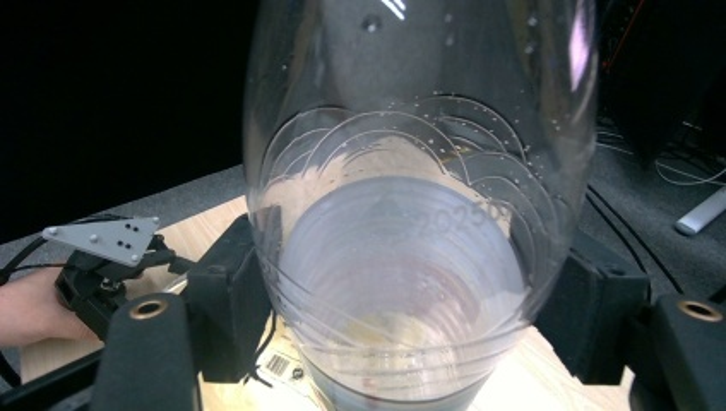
Determine whether the spot at x=644, y=95 is positioned farther from the camera than the spot at x=125, y=64. Write 1 for yes and 0 for no.
Answer: 1
What's the z-distance of the spot at x=55, y=315 from the camera?
Answer: Approx. 13.4 inches.
Could you figure out which of the spot at x=110, y=220 and the spot at x=214, y=317 is farther away?
Answer: The spot at x=110, y=220.
The spot at x=214, y=317 and the spot at x=110, y=220: distance?
Answer: Approx. 13.2 inches.
Depth reading at the spot at x=24, y=319?
Answer: Approx. 13.0 inches.
Say the depth of the spot at x=113, y=250.
Answer: Approx. 12.6 inches.
How far is the spot at x=24, y=319 from the spot at x=113, y=250?
Answer: Approx. 4.2 inches.
